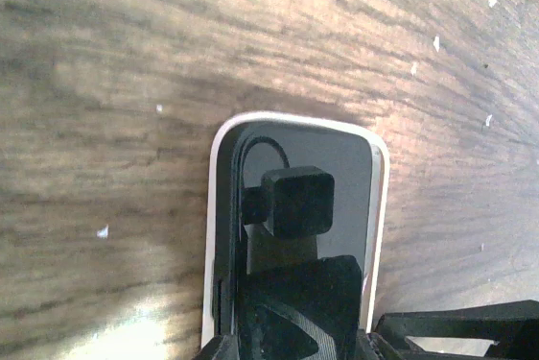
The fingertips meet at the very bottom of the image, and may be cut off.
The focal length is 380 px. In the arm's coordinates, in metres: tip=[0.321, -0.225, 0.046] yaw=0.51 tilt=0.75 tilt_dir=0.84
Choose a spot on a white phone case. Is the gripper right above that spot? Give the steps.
White phone case: pixel (211, 274)
Going straight down, the gripper lands at: (229, 313)
Error right in the image: about -0.003 m
Error up in the image: about 0.013 m
Image right, in the arm's axes = (cos(yaw), sin(yaw)) = (cos(0.51), sin(0.51)) = (0.873, 0.488)
Image up, in the arm's axes = (-sin(yaw), cos(yaw)) = (-0.488, 0.873)
Move = error right * image right + error up * image up = -0.003 * (0.873, 0.488) + 0.013 * (-0.488, 0.873) = (-0.009, 0.010) m
New position = tip + move = (0.321, -0.225) + (-0.009, 0.010) = (0.312, -0.215) m
Length of the move = sqrt((-0.009)^2 + 0.010^2) = 0.013 m
Lined up (within 0.02 m)? 0.013 < 0.02, so yes
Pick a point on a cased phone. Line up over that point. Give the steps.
Cased phone: pixel (310, 274)
Going straight down, the gripper lands at: (229, 313)
Error right in the image: about 0.033 m
Error up in the image: about 0.006 m
Image right, in the arm's axes = (cos(yaw), sin(yaw)) = (cos(0.51), sin(0.51)) = (0.873, 0.488)
Image up, in the arm's axes = (-sin(yaw), cos(yaw)) = (-0.488, 0.873)
Move = error right * image right + error up * image up = 0.033 * (0.873, 0.488) + 0.006 * (-0.488, 0.873) = (0.026, 0.021) m
New position = tip + move = (0.321, -0.225) + (0.026, 0.021) = (0.347, -0.204) m
Length of the move = sqrt(0.026^2 + 0.021^2) = 0.033 m
Already lined up (within 0.02 m)? 0.033 >= 0.02, so no
